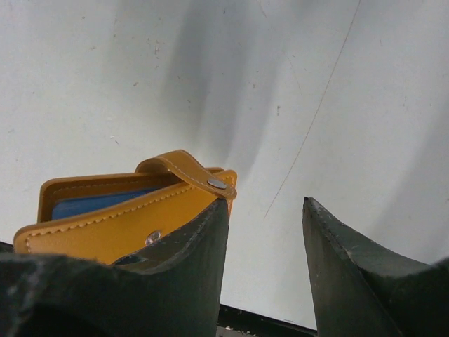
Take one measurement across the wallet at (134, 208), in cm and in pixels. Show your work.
True span ≈ 9.6 cm
Edges: (14, 237), (235, 185)
Span in the image = √((235 − 14)² + (237 − 185)²) = 227 px
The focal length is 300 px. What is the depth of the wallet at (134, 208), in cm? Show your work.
Distance from the camera = focal length × true span / span in the image = 300 × 9.6 / 227 = 12.7 cm
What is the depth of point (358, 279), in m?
0.061
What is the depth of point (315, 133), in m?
0.248
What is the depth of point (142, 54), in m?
0.216
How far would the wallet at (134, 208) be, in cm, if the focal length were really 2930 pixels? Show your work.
Distance from the camera = focal length × true span / span in the image = 2930 × 9.6 / 227 = 123.9 cm
